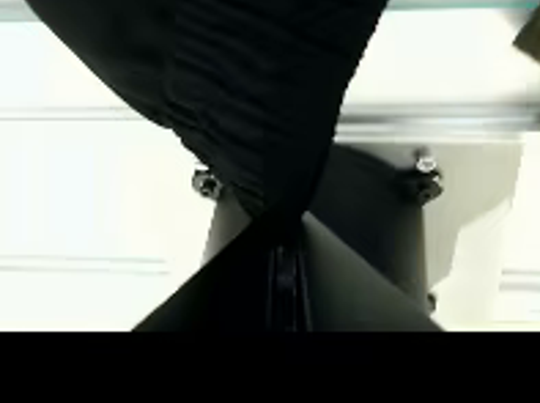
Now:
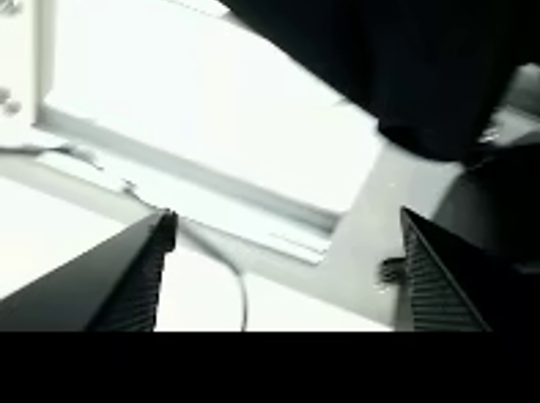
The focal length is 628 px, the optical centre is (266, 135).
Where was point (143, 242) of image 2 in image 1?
on the gripper
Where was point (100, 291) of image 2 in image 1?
on the gripper
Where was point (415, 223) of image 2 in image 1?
on the gripper
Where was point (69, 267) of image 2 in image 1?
on the gripper
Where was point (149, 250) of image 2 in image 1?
on the gripper
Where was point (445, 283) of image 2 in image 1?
on the gripper
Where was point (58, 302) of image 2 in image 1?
on the gripper
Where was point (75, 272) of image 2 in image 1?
on the gripper
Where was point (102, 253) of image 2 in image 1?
on the gripper
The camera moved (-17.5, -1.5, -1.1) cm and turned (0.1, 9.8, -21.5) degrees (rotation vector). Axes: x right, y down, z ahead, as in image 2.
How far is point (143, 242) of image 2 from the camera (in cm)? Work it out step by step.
Match in image 1: it moves with the camera, so can't triangulate
Estimated depth ~ 16.6 cm
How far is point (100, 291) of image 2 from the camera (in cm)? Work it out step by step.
Match in image 1: it moves with the camera, so can't triangulate
Estimated depth ~ 13.9 cm
